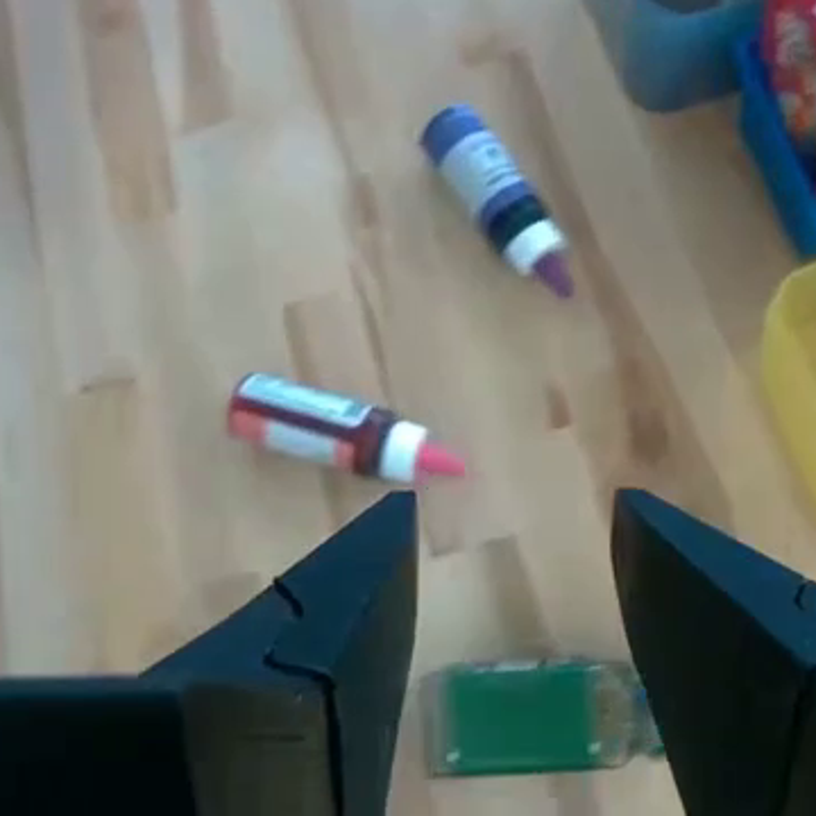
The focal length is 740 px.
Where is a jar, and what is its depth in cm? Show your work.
Position in the image: (533, 715)
Edge pixels: (539, 661), (544, 774)
Span in the image = sqrt((544 - 539)**2 + (774 - 661)**2) = 113 px
Real span ~ 4.5 cm
Distance from the camera = focal length * real span / span in the image = 740 * 4.5 / 113 = 29.5 cm
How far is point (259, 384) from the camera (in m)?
0.367
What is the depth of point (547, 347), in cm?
38.9
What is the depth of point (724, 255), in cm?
39.1
